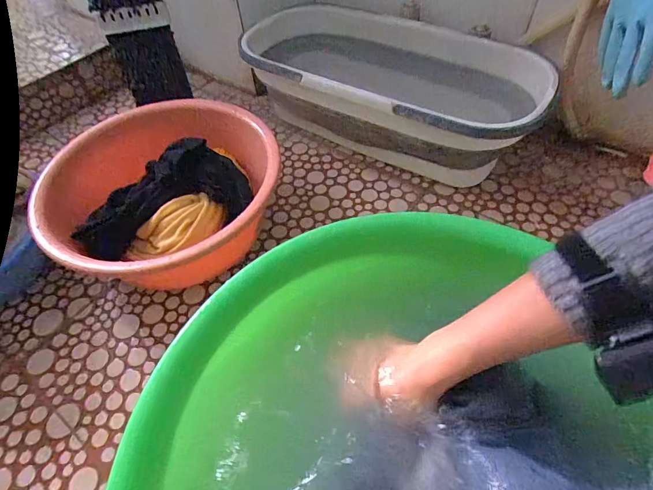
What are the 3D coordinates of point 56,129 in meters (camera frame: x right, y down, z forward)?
(-0.596, -0.254, 0.844)

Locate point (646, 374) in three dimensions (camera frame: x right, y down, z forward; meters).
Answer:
(0.215, 0.087, 0.256)

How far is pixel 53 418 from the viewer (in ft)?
1.581

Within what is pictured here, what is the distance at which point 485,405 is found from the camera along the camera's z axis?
343 millimetres

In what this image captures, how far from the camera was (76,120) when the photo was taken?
85.3cm

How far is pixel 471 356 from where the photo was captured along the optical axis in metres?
0.315

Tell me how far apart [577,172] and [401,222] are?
486 mm

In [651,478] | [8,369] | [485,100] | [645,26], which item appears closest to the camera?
[651,478]

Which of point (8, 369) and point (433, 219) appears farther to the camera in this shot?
point (8, 369)

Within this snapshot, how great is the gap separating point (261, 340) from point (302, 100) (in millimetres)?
468

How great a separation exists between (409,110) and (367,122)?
0.286 ft

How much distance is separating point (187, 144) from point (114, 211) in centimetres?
14.9

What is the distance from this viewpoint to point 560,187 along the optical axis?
684 mm

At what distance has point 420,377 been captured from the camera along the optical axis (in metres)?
0.340

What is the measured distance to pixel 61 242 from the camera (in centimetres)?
50.3

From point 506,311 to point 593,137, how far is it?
612 millimetres

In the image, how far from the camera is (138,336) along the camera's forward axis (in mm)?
543

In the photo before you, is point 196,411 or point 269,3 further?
point 269,3

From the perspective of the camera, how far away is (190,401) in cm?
34.2

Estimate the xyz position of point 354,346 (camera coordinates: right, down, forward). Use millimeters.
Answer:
(28, 104, 389)

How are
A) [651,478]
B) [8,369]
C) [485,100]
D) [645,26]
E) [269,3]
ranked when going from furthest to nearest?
[269,3] > [485,100] > [8,369] > [645,26] > [651,478]

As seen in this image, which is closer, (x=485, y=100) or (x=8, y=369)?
(x=8, y=369)

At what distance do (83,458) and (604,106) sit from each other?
3.183ft
